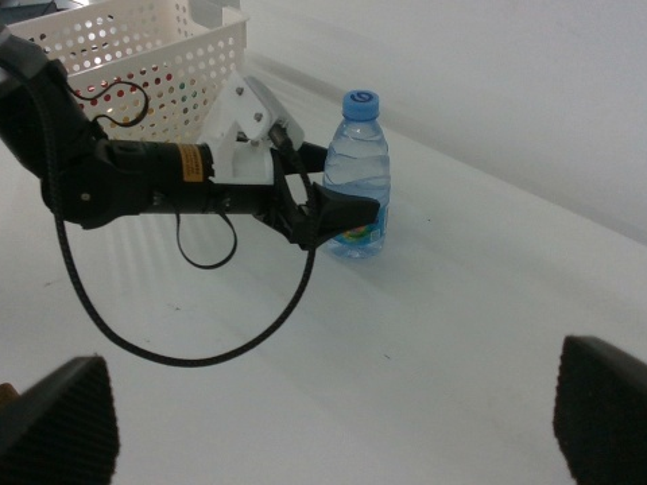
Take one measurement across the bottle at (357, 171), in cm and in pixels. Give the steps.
Actual size ≈ 16.3 cm
Edges: (357, 90), (357, 257)
Size in pixels = 257 - 90 = 167 px
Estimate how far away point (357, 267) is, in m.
0.594
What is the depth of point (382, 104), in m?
0.870
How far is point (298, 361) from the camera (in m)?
0.506
